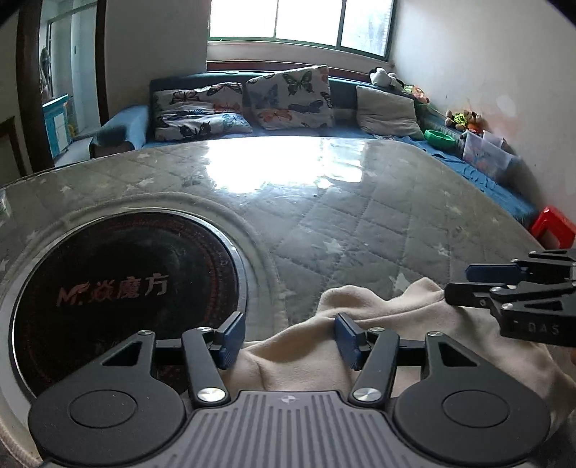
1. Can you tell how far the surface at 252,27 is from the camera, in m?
Roughly 1.905 metres
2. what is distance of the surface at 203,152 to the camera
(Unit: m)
Roughly 0.400 metres
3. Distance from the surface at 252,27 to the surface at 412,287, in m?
Roughly 2.851 metres
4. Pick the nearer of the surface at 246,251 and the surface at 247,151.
The surface at 246,251
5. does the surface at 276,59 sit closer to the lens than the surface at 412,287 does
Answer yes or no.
No
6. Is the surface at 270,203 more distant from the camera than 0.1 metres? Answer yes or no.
Yes
